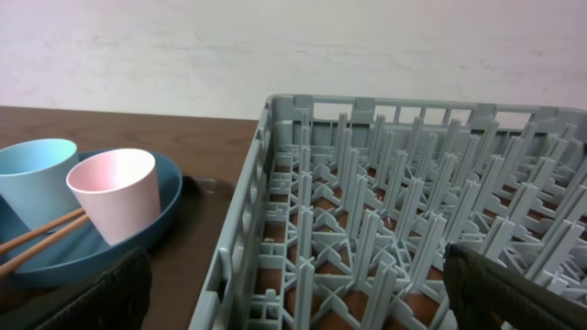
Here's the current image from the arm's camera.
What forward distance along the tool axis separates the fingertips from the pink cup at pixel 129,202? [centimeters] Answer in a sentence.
Along where the gripper points, the separation between its tips and the pink cup at pixel 129,202 is 15.6 cm.
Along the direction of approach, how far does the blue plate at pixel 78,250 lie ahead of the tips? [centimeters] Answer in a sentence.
In the gripper's forward direction, the gap from the tips to the blue plate at pixel 78,250 measures 16.5 cm.
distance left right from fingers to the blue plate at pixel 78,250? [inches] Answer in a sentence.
Lining my fingers up with the blue plate at pixel 78,250 takes a sideways move of 8.6 in to the left.
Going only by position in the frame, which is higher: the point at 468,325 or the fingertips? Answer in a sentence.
In the frame, the fingertips appear higher than the point at 468,325.
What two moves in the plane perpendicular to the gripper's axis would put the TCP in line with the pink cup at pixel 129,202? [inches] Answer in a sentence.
To center the pink cup at pixel 129,202 on the tool axis, the gripper moves 5.8 in to the left and 2.8 in down.
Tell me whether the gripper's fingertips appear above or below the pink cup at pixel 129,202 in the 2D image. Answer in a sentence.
The gripper's fingertips appear below the pink cup at pixel 129,202 in the 2D image.
